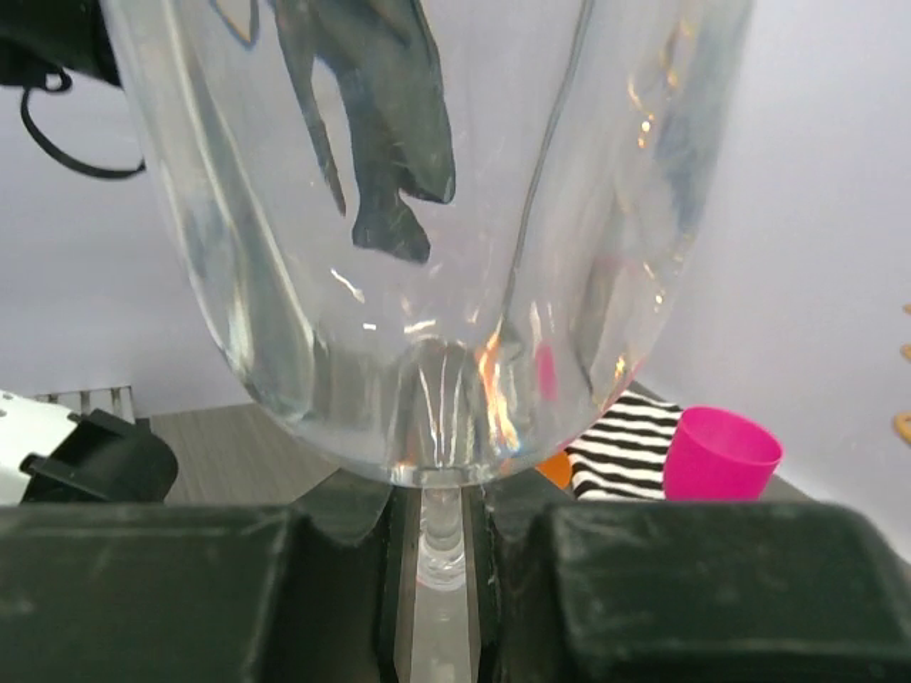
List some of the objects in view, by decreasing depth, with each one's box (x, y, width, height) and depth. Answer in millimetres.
black white striped cloth: [565, 391, 117, 110]; 694 mm
orange object: [894, 411, 17, 34]; 630 mm
pink plastic cup: [663, 407, 120, 94]; 430 mm

